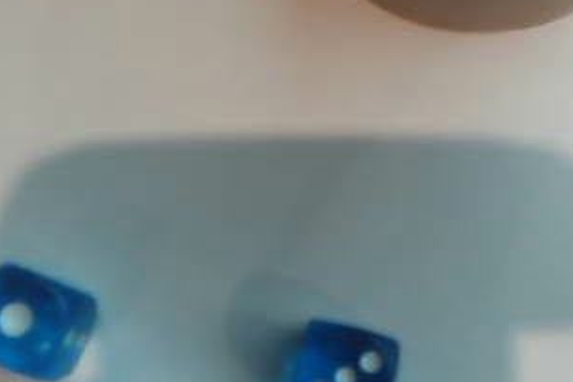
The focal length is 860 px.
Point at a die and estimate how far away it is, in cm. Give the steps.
Position in the image: (29, 322)
Opposite edges: (9, 369), (47, 279)
Apparent size = sqrt((47 - 9)^2 + (369 - 279)^2) = 98 px
True size: about 1.1 cm
Distance from the camera = focal length * true size / apparent size = 860 * 1.1 / 98 = 9.7 cm
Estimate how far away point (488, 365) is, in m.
0.111
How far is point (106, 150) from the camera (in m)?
0.118
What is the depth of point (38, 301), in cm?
10.2
